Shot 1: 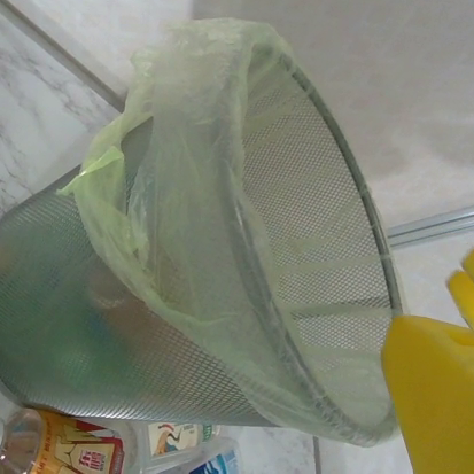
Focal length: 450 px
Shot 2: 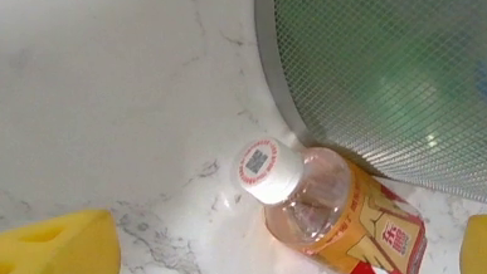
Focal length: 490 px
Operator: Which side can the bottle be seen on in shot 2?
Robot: right
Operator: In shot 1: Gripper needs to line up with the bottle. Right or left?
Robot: left
